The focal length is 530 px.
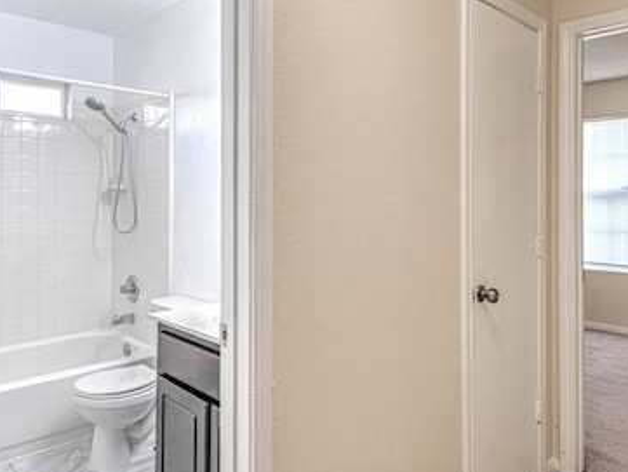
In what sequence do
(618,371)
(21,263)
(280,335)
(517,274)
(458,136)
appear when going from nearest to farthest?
(280,335)
(458,136)
(517,274)
(21,263)
(618,371)

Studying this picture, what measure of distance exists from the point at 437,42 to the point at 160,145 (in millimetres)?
1884

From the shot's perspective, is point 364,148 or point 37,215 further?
point 37,215

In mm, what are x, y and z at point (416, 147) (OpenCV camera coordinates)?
(338, -304, 1841)

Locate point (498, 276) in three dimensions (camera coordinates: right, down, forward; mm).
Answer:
(738, 156, 2305)

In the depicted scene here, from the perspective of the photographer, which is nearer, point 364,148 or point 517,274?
point 364,148

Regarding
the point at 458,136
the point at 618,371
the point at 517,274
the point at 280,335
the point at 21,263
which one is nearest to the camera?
the point at 280,335

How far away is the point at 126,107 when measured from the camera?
3372 mm

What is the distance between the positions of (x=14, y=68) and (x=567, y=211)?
128 inches

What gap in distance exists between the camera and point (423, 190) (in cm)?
188

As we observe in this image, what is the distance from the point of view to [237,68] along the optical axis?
132 cm

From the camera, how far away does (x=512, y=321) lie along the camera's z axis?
95.6 inches

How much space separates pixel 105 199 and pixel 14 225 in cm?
61

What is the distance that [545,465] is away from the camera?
108 inches

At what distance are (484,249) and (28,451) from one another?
2.52m

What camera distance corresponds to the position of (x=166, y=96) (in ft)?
10.1

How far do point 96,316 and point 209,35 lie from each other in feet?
6.65

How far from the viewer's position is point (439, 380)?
1995mm

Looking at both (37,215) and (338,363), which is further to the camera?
(37,215)

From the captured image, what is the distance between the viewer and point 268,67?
1311mm

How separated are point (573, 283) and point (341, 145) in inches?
66.5

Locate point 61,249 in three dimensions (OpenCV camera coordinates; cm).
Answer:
(-167, 9, 335)

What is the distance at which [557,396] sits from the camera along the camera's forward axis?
2810 millimetres
